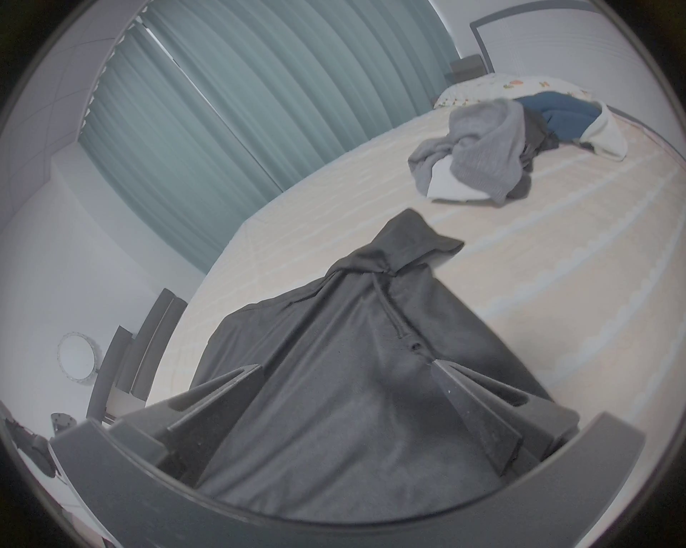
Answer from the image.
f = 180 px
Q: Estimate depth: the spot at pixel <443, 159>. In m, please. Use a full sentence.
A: In camera coordinates, the spot at pixel <443, 159> has a depth of 0.246 m.
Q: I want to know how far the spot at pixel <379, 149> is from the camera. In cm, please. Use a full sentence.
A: From where the picture was taken, the spot at pixel <379, 149> is about 65.1 cm away.
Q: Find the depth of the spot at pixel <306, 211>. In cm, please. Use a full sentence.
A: In this image, the depth of the spot at pixel <306, 211> is roughly 56.8 cm.
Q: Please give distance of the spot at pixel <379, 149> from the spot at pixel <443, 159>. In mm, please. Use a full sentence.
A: The segment joining the spot at pixel <379, 149> and the spot at pixel <443, 159> has a length of 515 mm.
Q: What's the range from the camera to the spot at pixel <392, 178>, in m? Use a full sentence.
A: The z-distance from the camera to the spot at pixel <392, 178> is 0.403 m.
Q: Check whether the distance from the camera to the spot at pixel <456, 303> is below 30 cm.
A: Yes.
